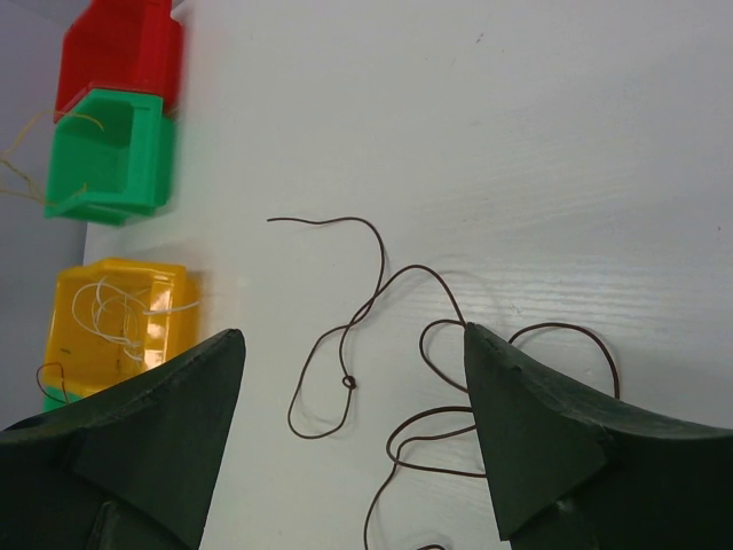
1. between pixel [567, 297] and pixel [53, 205] which is further from camera
Answer in a sentence.
As for pixel [567, 297] and pixel [53, 205], the farther away is pixel [53, 205].
2. Report the point-to-point distance between pixel [680, 70] and pixel [139, 227]. Answer in a sentence.
The straight-line distance between pixel [680, 70] and pixel [139, 227] is 559 mm.
3. Checking: how far is pixel [273, 359] from my camera right now? Answer in a sentence.
The estimated depth of pixel [273, 359] from the camera is 351 mm.
